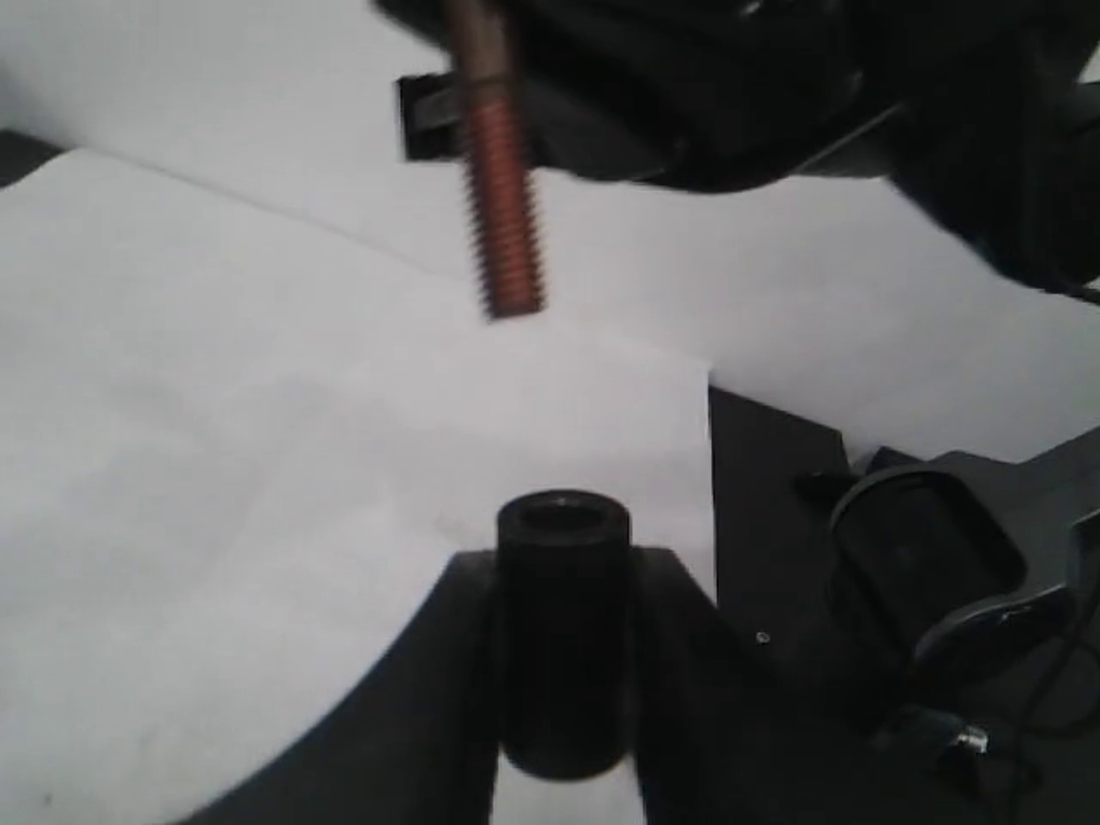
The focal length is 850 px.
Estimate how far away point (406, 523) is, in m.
0.534
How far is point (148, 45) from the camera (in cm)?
64.9
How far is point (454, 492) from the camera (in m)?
0.570
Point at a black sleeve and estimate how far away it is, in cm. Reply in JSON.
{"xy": [566, 628], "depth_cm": 10.1}
